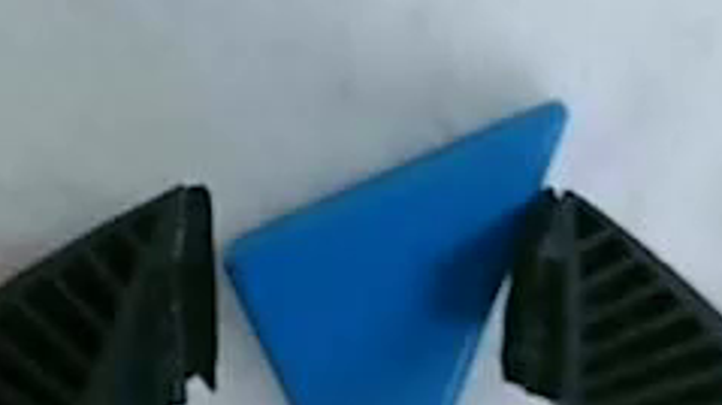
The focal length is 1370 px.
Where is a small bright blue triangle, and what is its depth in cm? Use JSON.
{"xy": [370, 285], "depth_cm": 13.3}
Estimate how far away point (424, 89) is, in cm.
14.2
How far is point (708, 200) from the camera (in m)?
0.138
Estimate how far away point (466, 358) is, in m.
0.134
